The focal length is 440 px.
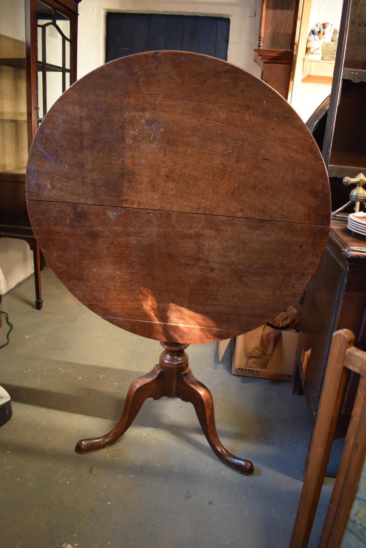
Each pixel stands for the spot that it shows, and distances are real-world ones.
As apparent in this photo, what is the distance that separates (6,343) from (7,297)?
2.13 feet

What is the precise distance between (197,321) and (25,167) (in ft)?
6.06

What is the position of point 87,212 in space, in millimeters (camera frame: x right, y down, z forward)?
(-270, -175, 1230)

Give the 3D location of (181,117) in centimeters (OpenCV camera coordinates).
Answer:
(0, -40, 111)

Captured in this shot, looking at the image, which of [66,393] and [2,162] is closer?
[66,393]

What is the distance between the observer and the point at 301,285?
3.92 feet

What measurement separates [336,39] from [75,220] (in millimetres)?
2683

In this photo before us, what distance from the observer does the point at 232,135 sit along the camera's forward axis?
110cm

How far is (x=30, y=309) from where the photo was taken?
2.63 meters

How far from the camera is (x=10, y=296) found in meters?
2.80

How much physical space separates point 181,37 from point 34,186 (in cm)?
258

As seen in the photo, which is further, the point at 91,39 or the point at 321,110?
the point at 91,39

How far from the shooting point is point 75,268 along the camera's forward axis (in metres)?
1.30

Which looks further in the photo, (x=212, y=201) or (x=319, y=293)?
(x=319, y=293)

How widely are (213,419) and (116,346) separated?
2.88 feet

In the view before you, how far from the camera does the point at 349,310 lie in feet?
4.13

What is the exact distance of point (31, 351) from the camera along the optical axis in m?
2.17

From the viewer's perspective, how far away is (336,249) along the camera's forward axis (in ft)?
4.42

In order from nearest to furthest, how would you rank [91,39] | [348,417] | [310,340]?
[348,417]
[310,340]
[91,39]

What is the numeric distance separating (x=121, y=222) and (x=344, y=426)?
3.08 feet

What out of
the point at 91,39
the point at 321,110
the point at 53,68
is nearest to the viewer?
the point at 321,110

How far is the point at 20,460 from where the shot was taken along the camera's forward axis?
148 centimetres

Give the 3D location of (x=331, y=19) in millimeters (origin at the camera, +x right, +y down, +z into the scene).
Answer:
(1043, -1788, 3059)
